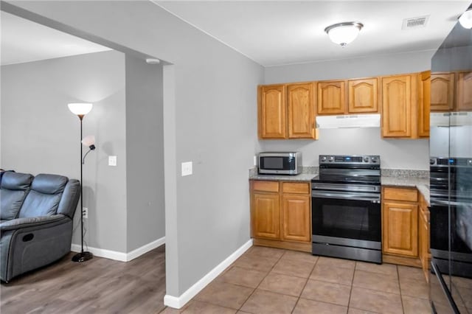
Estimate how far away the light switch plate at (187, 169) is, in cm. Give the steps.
Edge pixels: (187, 161), (187, 176)
Physical size ≈ 13.0 cm
Apparent size = 176 − 161 = 15 px
Focal length ≈ 320 px
Distance from the camera = focal length × physical size / apparent size = 320 × 13.0 / 15 = 277.3 cm
